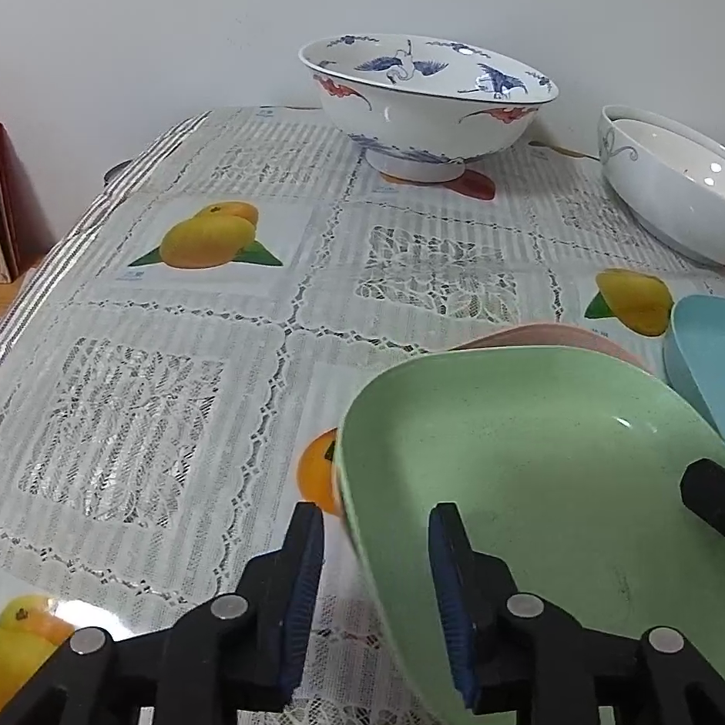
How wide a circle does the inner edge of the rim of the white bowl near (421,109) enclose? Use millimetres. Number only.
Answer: 167
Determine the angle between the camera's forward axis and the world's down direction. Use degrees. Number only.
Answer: 40
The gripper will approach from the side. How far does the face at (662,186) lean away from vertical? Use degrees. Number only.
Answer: 15
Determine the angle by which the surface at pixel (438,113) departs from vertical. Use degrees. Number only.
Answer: 21
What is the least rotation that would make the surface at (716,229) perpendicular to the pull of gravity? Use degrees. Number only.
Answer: 68
